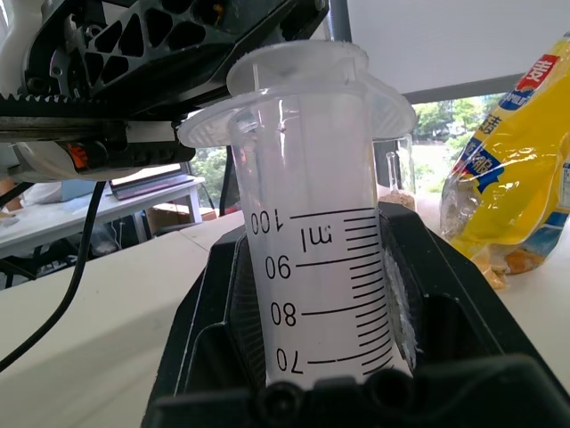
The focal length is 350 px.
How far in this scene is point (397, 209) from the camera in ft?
0.282

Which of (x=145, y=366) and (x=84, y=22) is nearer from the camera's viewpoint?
(x=84, y=22)

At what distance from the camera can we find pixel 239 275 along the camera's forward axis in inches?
2.90

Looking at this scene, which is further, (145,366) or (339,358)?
(145,366)

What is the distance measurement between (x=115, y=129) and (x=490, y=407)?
0.348 ft

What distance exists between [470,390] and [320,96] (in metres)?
0.059

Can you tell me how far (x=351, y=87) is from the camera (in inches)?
2.95

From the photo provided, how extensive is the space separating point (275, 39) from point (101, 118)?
5.2cm

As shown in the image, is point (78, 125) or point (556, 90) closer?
point (78, 125)

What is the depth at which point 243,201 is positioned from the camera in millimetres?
83

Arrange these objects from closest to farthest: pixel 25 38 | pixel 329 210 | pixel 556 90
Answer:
pixel 329 210 → pixel 25 38 → pixel 556 90

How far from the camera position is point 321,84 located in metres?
0.073

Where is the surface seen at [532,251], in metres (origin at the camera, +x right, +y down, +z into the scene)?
(0.188, 0.029, 0.260)

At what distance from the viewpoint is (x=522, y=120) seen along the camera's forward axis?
248mm

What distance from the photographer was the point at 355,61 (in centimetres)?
7.6

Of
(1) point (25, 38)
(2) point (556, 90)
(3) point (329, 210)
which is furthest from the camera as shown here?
(2) point (556, 90)

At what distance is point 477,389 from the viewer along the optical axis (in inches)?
2.04

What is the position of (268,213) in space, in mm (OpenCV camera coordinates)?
(-3, 0, 76)

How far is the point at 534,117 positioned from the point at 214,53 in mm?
254

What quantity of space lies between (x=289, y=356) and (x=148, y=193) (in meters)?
1.022

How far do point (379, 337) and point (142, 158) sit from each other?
87 mm

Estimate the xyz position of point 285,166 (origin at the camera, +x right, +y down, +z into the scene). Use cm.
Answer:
(0.1, -1.0, 7.4)

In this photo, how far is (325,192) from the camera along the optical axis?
0.074 m
